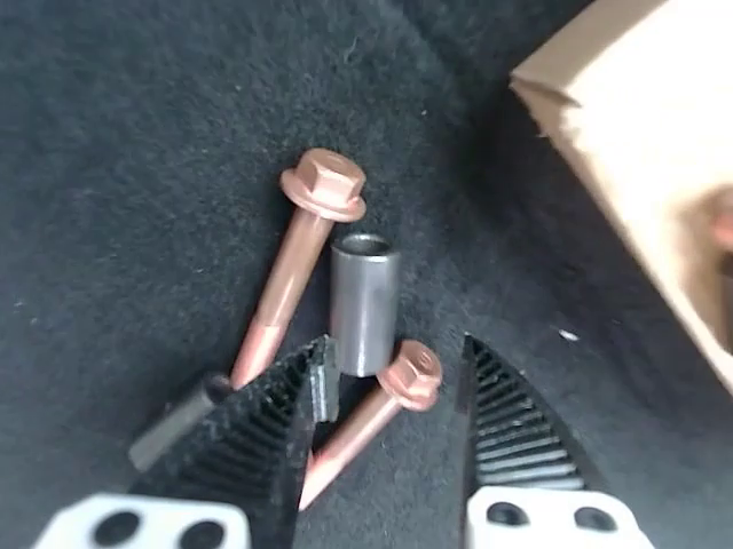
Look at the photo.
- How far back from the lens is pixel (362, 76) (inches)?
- 5.1 in
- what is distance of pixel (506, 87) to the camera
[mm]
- 131 mm
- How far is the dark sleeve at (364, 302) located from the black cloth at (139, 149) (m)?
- 0.072 m
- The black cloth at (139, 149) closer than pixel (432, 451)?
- Yes
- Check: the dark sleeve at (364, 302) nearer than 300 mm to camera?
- Yes
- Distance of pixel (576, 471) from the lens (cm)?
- 8.5 cm
